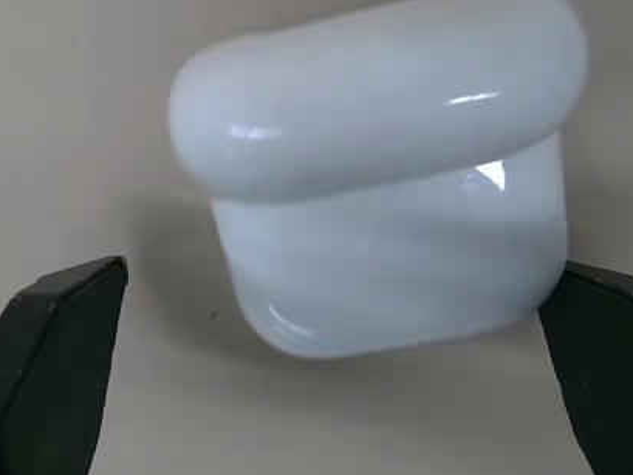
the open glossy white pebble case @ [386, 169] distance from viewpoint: 7.8 centimeters
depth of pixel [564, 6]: 7.9 centimeters
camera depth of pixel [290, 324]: 8.9 centimeters
